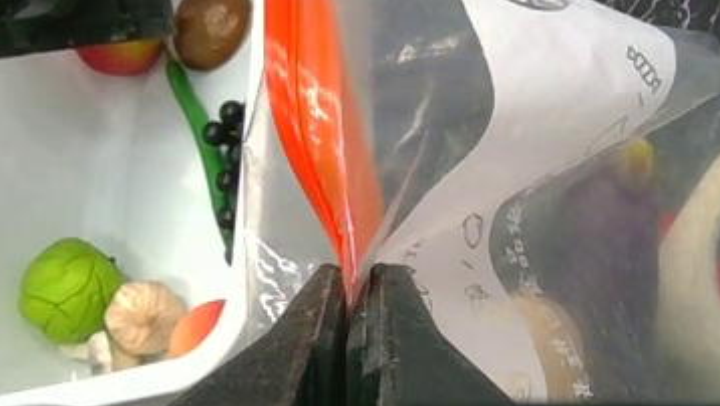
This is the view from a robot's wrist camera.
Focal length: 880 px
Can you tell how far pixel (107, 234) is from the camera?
The depth is 664 millimeters.
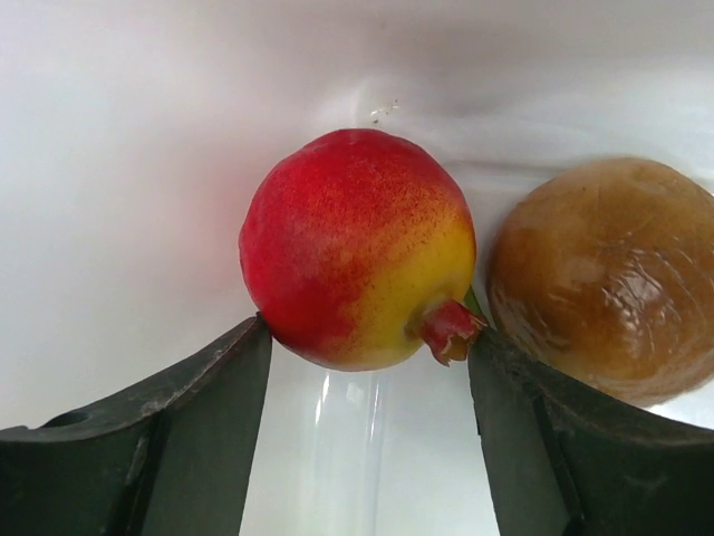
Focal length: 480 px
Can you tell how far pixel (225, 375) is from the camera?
The depth is 107 millimeters.
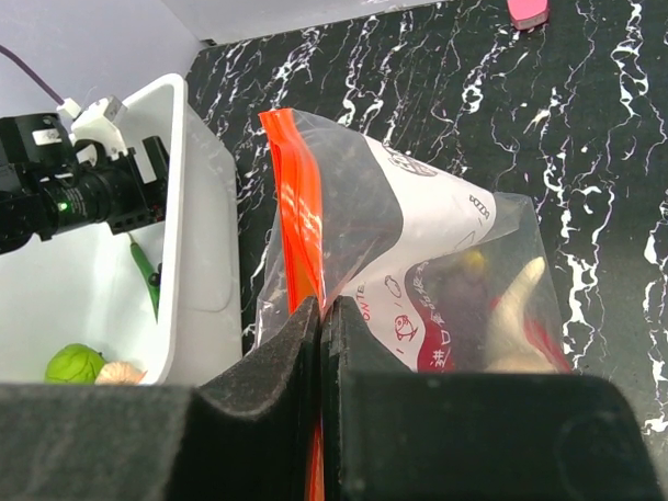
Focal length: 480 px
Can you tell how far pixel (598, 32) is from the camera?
The depth is 503 millimeters.
